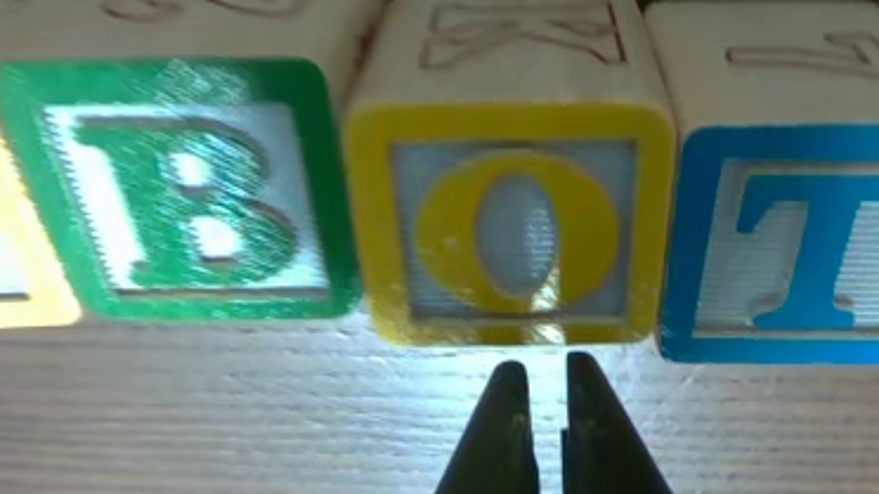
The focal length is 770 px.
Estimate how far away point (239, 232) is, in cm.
7.4
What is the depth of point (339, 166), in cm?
7.0
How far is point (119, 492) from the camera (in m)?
0.144
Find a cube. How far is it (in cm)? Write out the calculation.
Location: (171, 91)
Edge pixels: (10, 135), (336, 135)
Size in pixels = 336 - 10 = 326 px
True size ≈ 3.0 cm
Depth = focal length × true size / size in pixels = 770 × 3.0 / 326 = 7.1 cm
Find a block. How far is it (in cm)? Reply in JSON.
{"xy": [844, 150], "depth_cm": 6.8}
